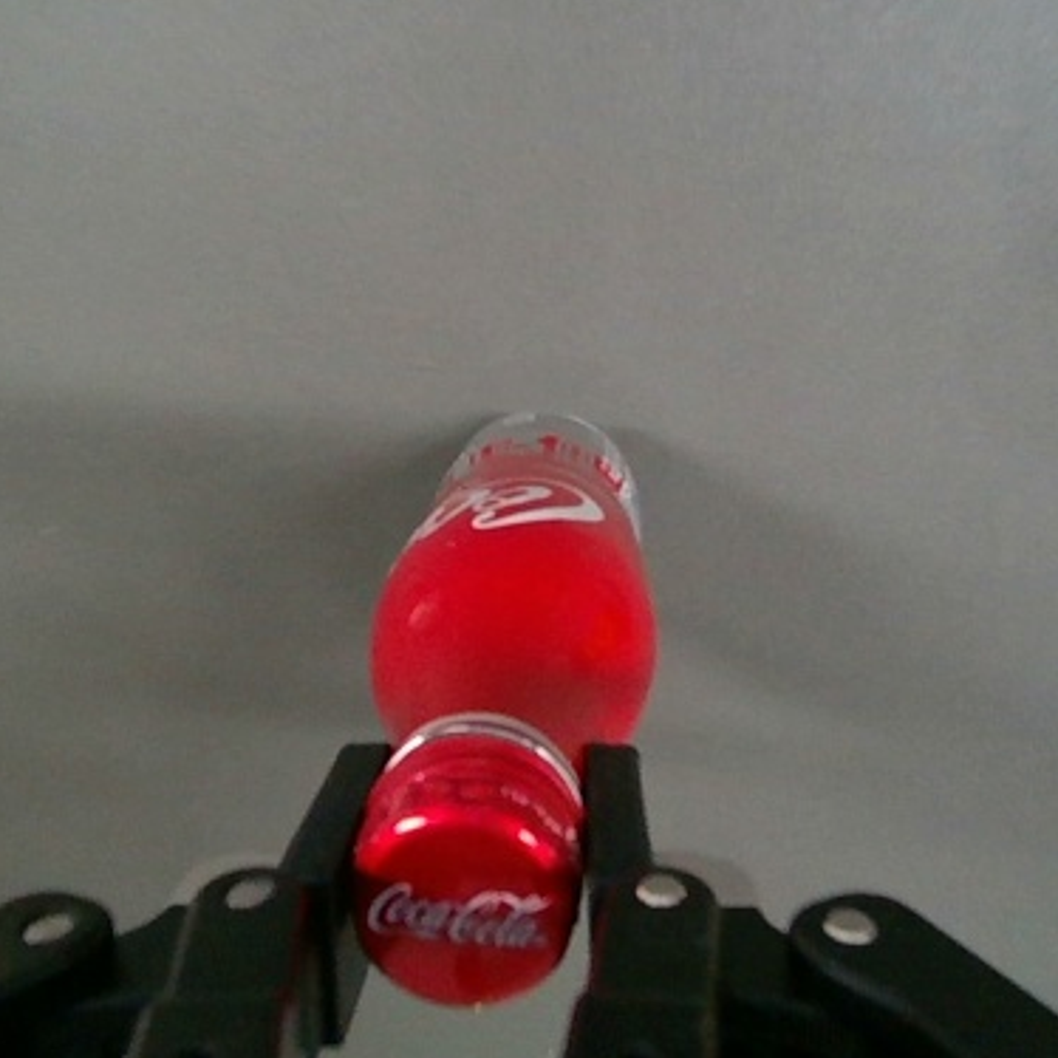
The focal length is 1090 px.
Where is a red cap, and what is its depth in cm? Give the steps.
Location: (473, 821)
Opposite edges: (468, 717), (468, 1005)
Span in the image = 1005 − 717 = 288 px
Physical span ≈ 3.1 cm
Depth = focal length × physical span / span in the image = 1090 × 3.1 / 288 = 11.7 cm
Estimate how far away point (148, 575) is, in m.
0.35
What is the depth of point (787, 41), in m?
0.30
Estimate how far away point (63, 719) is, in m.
0.36
